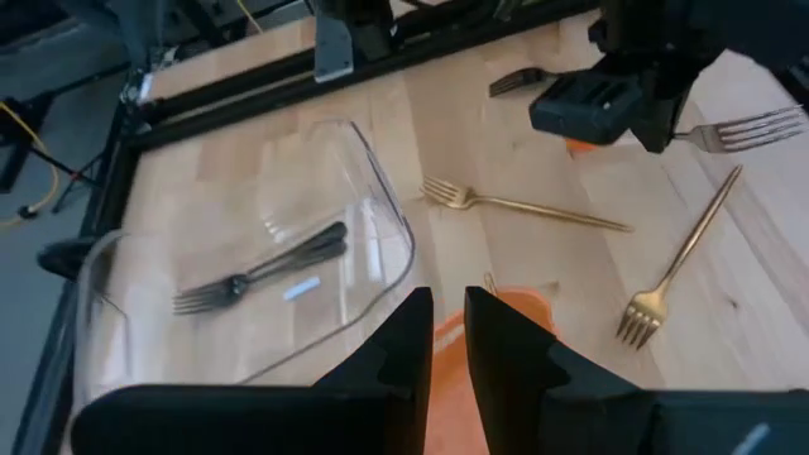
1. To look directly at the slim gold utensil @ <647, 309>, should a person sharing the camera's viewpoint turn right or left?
right
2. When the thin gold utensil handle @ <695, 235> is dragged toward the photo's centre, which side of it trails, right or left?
right
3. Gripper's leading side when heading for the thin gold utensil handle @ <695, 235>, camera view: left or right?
right
